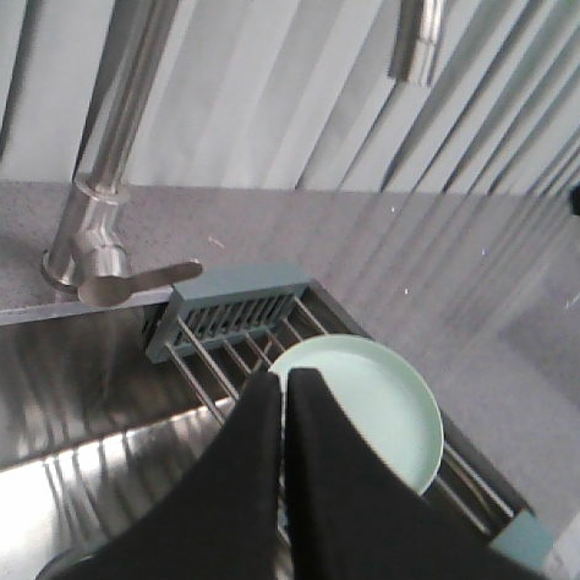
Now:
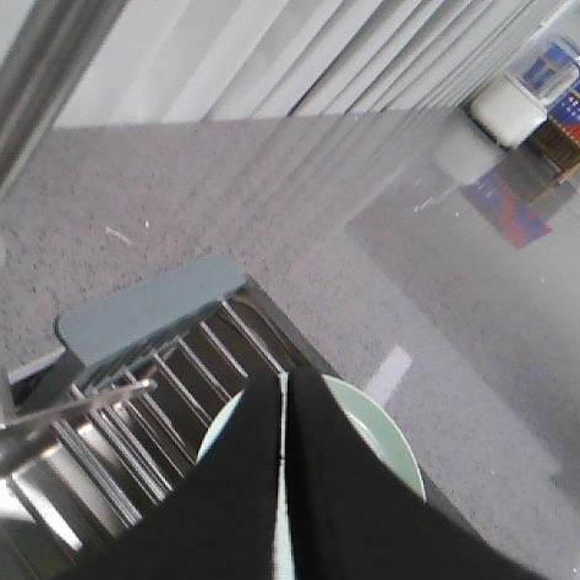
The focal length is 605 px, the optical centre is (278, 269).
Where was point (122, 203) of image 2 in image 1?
[223, 226]
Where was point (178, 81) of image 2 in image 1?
[268, 155]
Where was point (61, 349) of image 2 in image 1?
[171, 289]
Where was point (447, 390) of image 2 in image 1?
[502, 377]
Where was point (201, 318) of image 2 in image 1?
[279, 311]
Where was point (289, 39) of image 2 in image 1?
[354, 123]
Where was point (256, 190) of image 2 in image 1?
[333, 231]
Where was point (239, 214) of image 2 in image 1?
[315, 242]
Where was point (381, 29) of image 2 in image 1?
[444, 115]
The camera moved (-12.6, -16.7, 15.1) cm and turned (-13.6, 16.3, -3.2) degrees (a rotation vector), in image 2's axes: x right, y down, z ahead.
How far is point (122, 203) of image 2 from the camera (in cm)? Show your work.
Match in image 1: (223, 226)
Lens distortion: small
With the camera's turn undone = (223, 226) rotated by (13.6, -16.3, 3.2) degrees = (39, 58)
Disparity in y = 58 − 203 = -145 px
Pixels from centre = 58 − 269 = -211 px
Depth = (focal length × move down − pixels from centre × move ahead) / disparity = (605 × (-16.7) − (-211) × 15.1) / (-145) = (-10103.5 − (-3186.1)) / (-145) = -6917.4 / (-145) = 47.7 cm
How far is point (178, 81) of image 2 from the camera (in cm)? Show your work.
Match in image 1: (268, 155)
Lens distortion: small
With the camera's turn undone = (268, 155) rotated by (13.6, -16.3, 3.2) degrees = (93, -20)
Disparity in y = -20 − 81 = -101 px
Pixels from centre = -20 − 269 = -289 px
Depth = (focal length × move down − pixels from centre × move ahead) / disparity = (605 × (-16.7) − (-289) × 15.1) / (-101) = (-10103.5 − (-4363.9)) / (-101) = -5739.6 / (-101) = 56.8 cm
